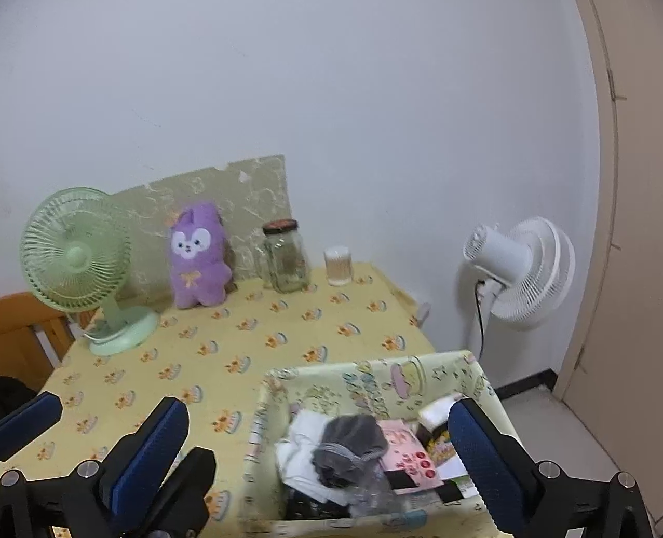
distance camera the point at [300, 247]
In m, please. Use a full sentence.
In camera coordinates, the point at [300, 247] has a depth of 0.643 m.
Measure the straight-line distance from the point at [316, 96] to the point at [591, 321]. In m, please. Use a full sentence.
The distance of the point at [316, 96] from the point at [591, 321] is about 1.199 m.
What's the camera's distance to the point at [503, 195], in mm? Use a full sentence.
Looking through the camera, the point at [503, 195] is about 801 mm away.
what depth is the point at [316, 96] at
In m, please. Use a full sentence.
The point at [316, 96] lies at roughly 0.642 m from the camera.
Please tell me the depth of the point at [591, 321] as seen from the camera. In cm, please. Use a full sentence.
Seen from the camera, the point at [591, 321] lies at a depth of 91.9 cm.
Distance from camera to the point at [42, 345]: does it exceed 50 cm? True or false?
True
